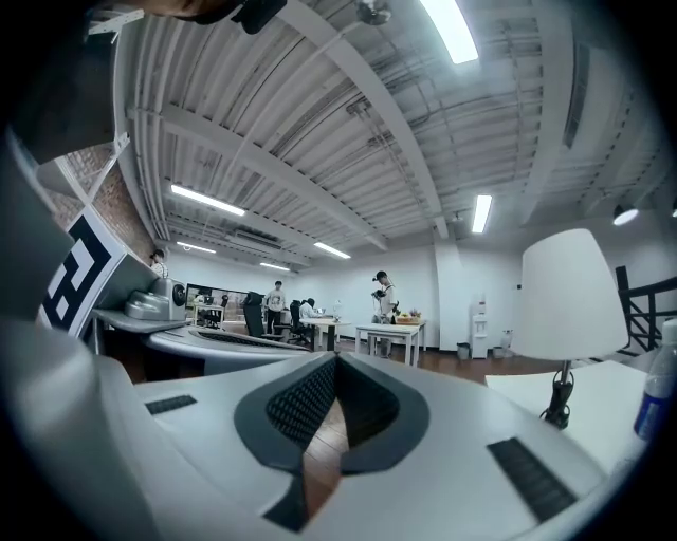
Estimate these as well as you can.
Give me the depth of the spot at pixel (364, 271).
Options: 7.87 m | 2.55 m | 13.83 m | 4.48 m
4.48 m
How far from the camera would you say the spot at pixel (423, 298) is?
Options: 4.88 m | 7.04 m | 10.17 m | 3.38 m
3.38 m
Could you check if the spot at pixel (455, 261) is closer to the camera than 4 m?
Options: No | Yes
Yes
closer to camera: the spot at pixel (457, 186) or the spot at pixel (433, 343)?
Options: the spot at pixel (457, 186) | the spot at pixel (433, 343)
the spot at pixel (457, 186)
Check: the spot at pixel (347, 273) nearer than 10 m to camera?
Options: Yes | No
Yes
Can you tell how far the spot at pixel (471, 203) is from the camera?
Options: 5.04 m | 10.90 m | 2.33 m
2.33 m
